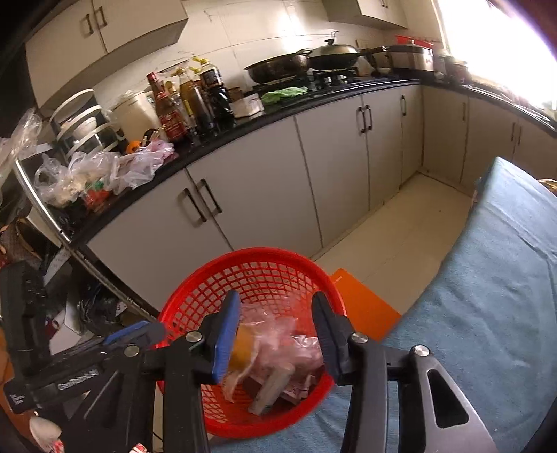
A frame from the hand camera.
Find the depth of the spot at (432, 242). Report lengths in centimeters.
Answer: It's roughly 95.1 centimeters from the lens.
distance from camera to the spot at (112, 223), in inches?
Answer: 18.9 inches.
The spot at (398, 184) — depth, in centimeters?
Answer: About 123.8 centimeters.
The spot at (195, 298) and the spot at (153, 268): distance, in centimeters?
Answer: Looks like 48.2 centimeters.
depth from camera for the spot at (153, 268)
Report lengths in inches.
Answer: The depth is 24.8 inches.
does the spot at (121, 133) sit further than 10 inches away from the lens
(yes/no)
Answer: Yes
